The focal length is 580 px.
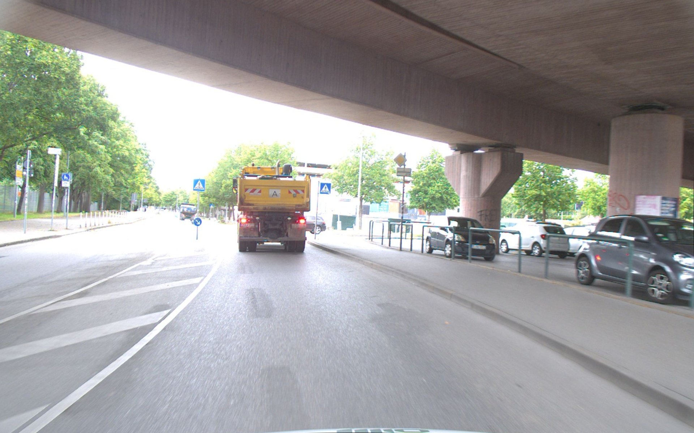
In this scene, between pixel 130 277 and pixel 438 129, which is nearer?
pixel 130 277

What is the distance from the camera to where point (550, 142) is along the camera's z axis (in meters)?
28.1

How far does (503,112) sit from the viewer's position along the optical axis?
2643cm

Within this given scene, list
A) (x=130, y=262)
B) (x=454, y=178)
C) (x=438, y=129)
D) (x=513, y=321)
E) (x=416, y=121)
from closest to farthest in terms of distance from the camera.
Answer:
1. (x=513, y=321)
2. (x=130, y=262)
3. (x=416, y=121)
4. (x=438, y=129)
5. (x=454, y=178)

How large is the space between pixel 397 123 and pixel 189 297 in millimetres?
16032

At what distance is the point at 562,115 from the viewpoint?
28.6 metres

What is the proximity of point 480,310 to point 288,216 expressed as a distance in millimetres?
12862

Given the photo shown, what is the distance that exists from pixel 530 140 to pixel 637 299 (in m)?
18.4

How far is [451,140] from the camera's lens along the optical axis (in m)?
27.7

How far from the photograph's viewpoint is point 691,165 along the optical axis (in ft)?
109

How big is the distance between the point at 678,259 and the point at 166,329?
8444 millimetres

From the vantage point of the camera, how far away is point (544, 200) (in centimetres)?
4713

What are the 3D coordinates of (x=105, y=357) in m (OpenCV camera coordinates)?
(-2.59, 1.45, 6.12)

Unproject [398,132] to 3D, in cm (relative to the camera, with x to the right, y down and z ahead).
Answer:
(214, -361, 2751)

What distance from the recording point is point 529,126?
2744cm

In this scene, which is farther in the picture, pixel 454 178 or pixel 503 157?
pixel 454 178

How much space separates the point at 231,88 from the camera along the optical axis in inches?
829

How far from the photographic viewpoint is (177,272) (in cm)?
1434

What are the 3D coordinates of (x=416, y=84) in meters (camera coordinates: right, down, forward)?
(2.54, -4.85, 23.20)

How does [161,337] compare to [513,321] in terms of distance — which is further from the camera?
[513,321]

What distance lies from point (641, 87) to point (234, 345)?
46.6 ft

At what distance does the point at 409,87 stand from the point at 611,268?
12858mm

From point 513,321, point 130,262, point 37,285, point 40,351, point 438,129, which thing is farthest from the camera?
point 438,129
